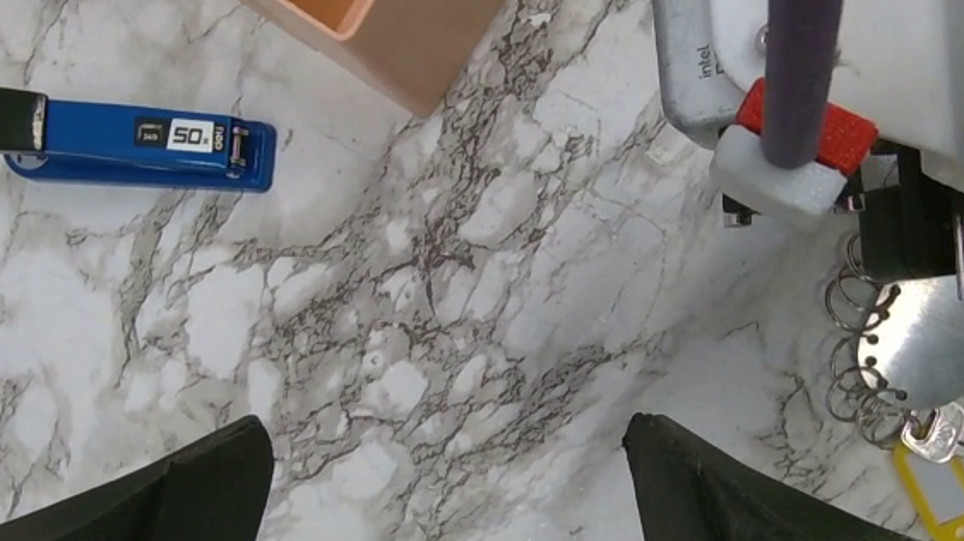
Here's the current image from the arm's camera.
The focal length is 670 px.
If this photo were printed on clear film and viewed from the front, would the blue stapler be on the left or right of the small yellow tag at x=949, y=507?
left
If this image were projected onto a thin translucent screen, which side of the small yellow tag at x=949, y=507 would the blue stapler seem to be on, left or right, to someone standing beside the projector?
left
